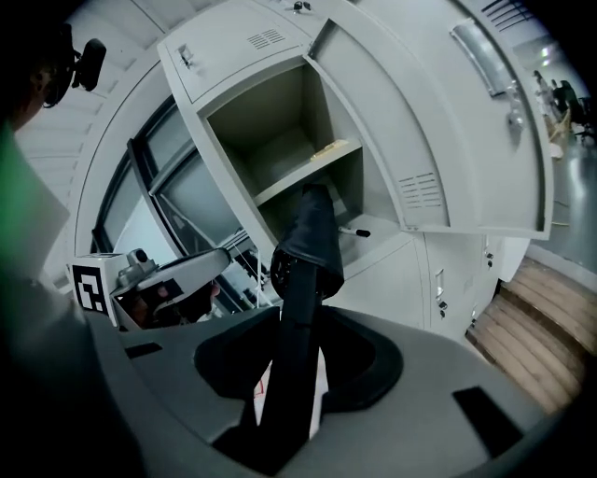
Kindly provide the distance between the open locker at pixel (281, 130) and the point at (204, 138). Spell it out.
Forty-two centimetres.
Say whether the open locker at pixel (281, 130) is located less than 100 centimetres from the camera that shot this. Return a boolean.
True
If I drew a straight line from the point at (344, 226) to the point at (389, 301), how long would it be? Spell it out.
Twenty-eight centimetres.
